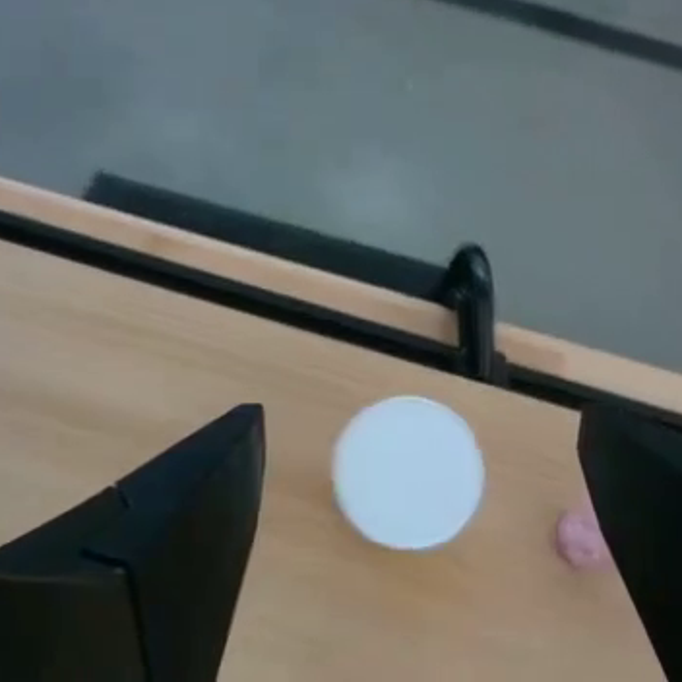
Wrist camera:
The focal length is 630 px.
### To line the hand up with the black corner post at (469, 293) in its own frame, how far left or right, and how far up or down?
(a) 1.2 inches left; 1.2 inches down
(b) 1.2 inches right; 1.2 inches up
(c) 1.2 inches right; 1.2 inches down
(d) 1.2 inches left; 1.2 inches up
(c)

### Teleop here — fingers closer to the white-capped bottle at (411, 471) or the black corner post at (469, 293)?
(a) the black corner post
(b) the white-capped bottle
(b)

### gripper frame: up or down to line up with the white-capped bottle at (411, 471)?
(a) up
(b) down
(b)

